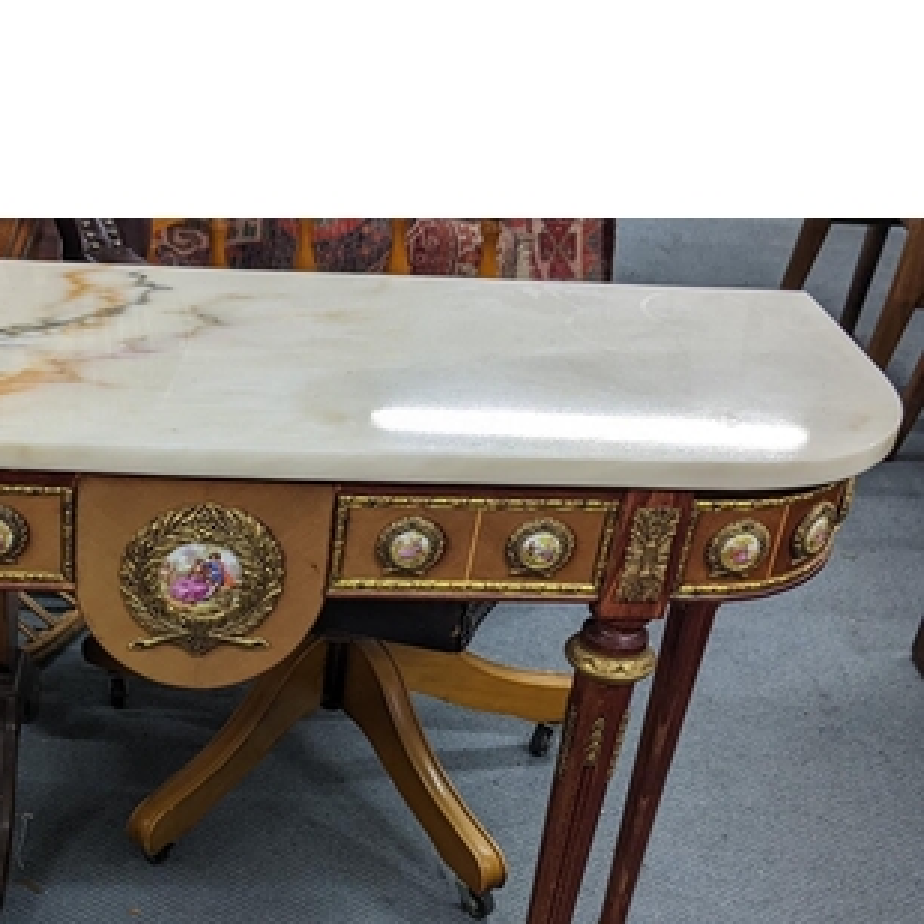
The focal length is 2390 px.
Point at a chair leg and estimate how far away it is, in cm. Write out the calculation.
Pixel: (417, 767)
Endpoints: (348, 647), (488, 889)
Apparent size = √((488 − 348)² + (889 − 647)²) = 280 px
Physical size ≈ 29.9 cm
Distance = focal length × physical size / apparent size = 2390 × 29.9 / 280 = 255.2 cm
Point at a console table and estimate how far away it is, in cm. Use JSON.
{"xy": [159, 542], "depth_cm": 176.7}
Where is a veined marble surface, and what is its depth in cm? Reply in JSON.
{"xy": [171, 372], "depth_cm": 181.0}
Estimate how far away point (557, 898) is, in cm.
196.8
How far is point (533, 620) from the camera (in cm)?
310.6
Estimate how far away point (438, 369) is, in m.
1.830
